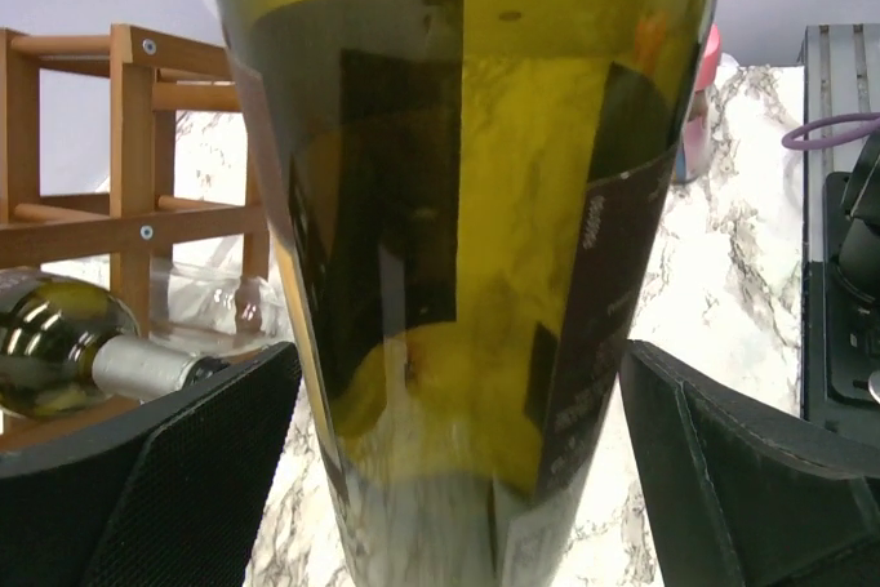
<question>To keep the wine bottle located at x=44, y=351 in the shot while discarding one half, right or left, which half goes?
Options: left | right</question>
<answer>right</answer>
<question>Suppose the image is mirrored across its horizontal midline. Is the wine bottle located at x=44, y=351 then left or right of centre?
Options: right | left</question>
<answer>left</answer>
